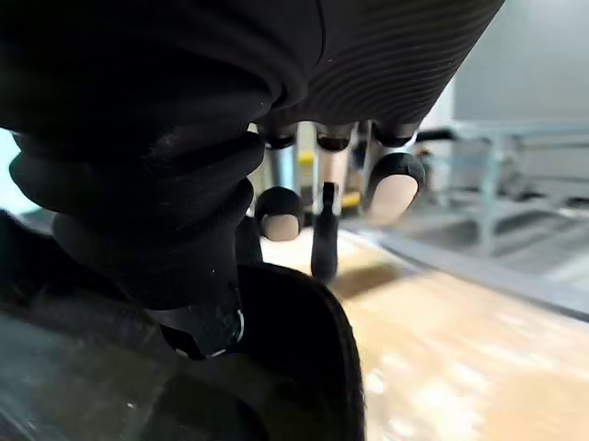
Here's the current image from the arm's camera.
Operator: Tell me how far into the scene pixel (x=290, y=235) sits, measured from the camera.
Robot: Its depth is about 114 mm.
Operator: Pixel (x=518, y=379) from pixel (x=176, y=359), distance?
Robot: About 142 mm, straight-line.
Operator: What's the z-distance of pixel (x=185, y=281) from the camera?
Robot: Maybe 68 mm.
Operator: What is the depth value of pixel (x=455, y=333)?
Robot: Roughly 135 mm from the viewpoint.
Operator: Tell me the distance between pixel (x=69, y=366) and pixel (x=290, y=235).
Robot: Best guess: 118 mm.
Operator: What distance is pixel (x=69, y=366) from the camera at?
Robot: I'd say 126 mm.
